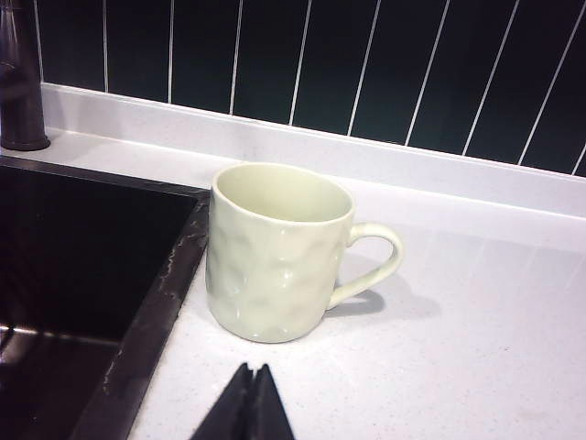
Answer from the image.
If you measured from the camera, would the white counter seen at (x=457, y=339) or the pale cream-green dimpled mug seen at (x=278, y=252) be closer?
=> It looks like the pale cream-green dimpled mug is nearer.
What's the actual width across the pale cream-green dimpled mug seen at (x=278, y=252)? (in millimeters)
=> Best guess: 123 mm.
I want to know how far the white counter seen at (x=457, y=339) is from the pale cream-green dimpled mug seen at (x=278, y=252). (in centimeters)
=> Straight line: 16.2 cm.
